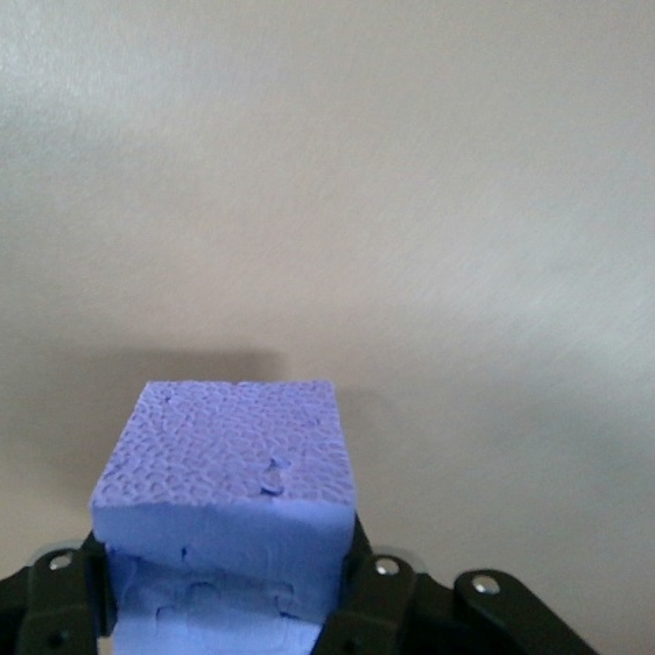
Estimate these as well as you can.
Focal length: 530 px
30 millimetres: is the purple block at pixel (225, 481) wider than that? yes
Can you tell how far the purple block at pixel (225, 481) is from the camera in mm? 117 millimetres
